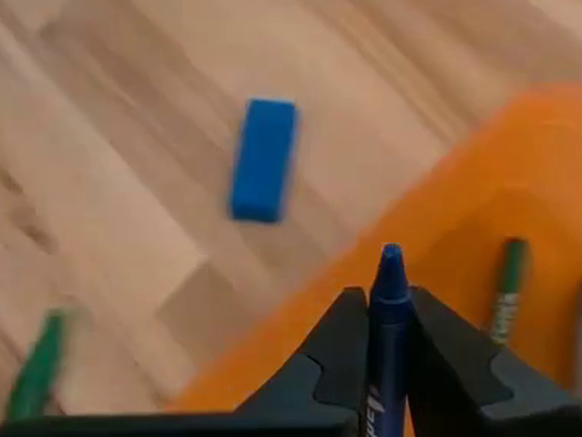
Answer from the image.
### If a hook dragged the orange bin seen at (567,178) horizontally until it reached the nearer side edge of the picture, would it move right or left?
right

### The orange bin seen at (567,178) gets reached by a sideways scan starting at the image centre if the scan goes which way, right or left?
right

